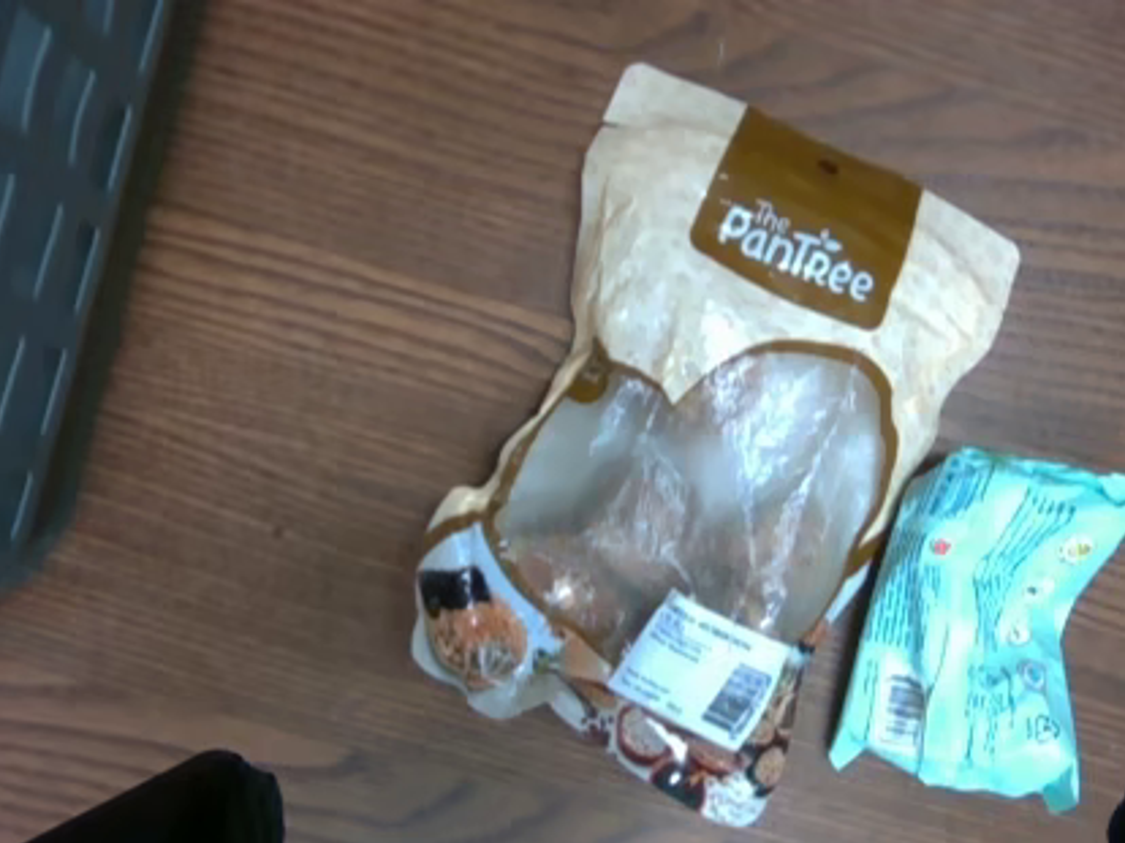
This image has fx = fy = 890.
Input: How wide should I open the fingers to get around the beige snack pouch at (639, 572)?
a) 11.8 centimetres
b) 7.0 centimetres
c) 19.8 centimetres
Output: a
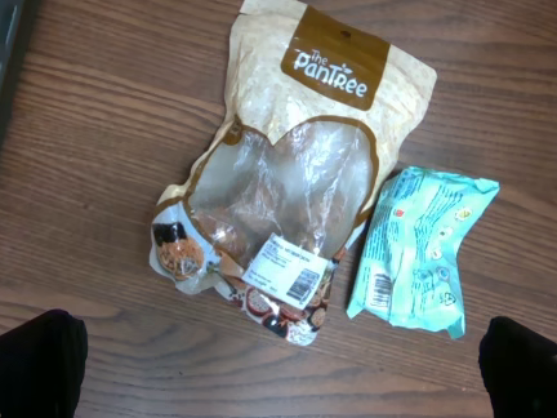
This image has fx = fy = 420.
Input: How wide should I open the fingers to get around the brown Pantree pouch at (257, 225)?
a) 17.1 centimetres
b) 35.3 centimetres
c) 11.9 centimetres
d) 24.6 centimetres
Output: c
